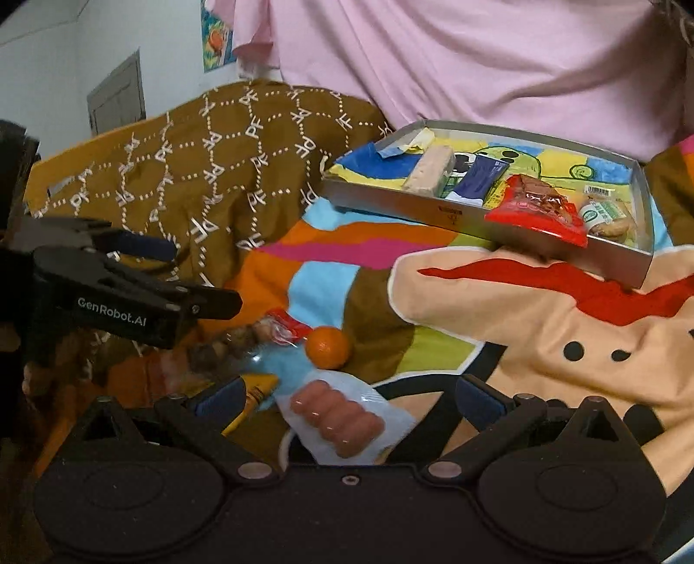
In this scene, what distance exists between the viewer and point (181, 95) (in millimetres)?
803

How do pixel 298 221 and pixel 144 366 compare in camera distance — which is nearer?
pixel 144 366

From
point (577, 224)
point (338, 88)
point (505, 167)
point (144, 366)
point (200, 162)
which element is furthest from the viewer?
point (338, 88)

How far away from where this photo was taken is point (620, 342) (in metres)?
0.155

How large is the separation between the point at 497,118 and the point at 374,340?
1.302 feet

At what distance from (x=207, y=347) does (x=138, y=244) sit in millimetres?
100

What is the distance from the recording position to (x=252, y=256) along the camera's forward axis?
334 mm

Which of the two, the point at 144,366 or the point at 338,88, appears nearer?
the point at 144,366

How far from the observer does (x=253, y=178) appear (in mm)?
384

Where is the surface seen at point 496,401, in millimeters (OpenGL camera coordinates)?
(47, -33, -94)

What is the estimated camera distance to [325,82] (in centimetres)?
50.1

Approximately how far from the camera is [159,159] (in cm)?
39.8

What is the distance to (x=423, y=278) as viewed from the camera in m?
0.238

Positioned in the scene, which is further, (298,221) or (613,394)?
(298,221)

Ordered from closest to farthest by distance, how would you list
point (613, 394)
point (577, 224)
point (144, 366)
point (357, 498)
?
point (357, 498), point (613, 394), point (577, 224), point (144, 366)

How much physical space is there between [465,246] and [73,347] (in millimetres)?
358

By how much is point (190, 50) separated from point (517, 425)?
115.0 centimetres

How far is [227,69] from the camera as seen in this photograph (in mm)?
672

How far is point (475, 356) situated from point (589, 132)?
389 mm

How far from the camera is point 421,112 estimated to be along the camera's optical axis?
462 mm

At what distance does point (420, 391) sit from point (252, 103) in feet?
1.576

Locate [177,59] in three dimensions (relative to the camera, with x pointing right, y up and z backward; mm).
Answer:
(-573, 790, -731)

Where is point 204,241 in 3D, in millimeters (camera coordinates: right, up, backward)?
(-150, 59, -304)
